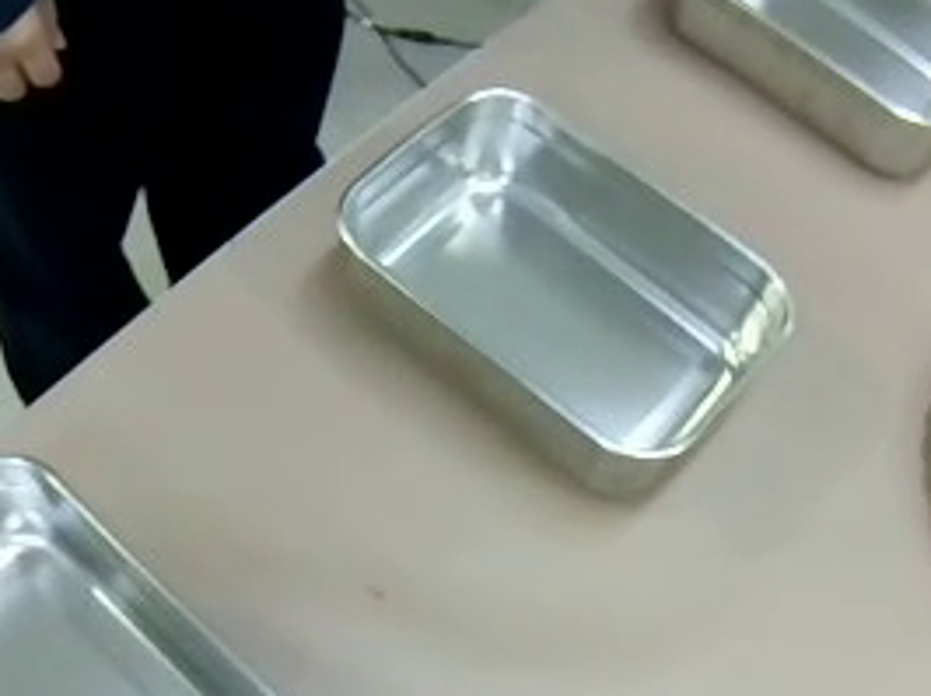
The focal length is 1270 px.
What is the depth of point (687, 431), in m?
0.543
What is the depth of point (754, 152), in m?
0.640
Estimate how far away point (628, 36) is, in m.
0.673
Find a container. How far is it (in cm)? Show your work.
Pixel: (586, 302)
Edge pixels: (400, 148), (724, 415)
Apparent size = √((724 − 400)² + (415 − 148)²) = 420 px
Physical size ≈ 19.0 cm
Depth = focal length × physical size / apparent size = 1270 × 19.0 / 420 = 57.5 cm
